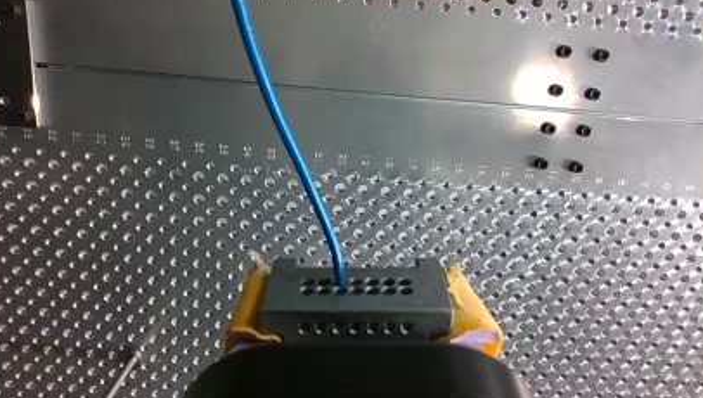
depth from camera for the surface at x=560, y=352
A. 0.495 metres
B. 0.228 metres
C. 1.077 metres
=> A
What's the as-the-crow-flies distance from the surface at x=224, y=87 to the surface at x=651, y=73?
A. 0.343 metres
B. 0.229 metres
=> A
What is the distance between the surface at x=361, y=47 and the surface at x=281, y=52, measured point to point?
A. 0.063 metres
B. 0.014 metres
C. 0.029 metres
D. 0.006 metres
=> A
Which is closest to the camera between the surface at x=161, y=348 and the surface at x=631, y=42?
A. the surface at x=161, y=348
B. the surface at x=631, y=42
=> B
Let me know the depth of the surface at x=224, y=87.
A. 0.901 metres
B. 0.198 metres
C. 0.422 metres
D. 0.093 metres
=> C
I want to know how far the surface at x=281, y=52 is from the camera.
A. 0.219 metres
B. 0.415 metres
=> B
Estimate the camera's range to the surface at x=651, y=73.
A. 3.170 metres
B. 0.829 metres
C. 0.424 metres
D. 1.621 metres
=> C
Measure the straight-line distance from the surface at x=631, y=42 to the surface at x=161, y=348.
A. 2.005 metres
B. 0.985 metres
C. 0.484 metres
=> C
